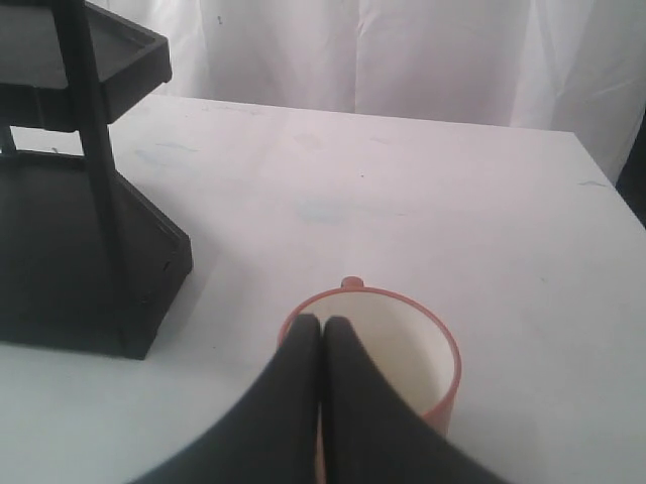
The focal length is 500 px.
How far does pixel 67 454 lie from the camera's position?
25.1 centimetres

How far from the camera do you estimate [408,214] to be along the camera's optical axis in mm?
456

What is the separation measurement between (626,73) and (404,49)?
0.28m

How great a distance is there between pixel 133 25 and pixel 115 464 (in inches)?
10.04

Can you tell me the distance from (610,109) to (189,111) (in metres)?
0.56

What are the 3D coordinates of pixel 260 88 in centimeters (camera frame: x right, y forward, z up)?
(-9.0, 73.7, 19.7)

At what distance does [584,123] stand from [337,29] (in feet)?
1.18

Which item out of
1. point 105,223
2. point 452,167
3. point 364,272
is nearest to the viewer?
point 105,223

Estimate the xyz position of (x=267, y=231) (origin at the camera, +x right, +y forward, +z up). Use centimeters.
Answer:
(-4.6, 42.5, -0.9)

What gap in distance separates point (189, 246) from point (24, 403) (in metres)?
0.14

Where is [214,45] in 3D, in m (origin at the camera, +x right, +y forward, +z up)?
(-0.153, 0.713, 0.250)

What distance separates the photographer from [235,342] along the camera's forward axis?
317 millimetres

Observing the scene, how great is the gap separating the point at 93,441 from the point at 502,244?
325mm

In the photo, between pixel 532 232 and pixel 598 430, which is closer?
pixel 598 430

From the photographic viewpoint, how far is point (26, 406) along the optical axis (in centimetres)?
27.3

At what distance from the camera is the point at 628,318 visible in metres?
0.34

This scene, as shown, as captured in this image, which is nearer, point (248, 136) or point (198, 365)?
point (198, 365)

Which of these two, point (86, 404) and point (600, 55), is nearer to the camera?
point (86, 404)

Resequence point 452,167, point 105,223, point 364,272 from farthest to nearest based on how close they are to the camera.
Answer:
point 452,167, point 364,272, point 105,223

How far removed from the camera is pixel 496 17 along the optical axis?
25.10 inches

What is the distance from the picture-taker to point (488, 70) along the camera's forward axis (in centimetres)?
67.2

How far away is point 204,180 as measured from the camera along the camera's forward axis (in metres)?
0.50

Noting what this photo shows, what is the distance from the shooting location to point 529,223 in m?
0.45
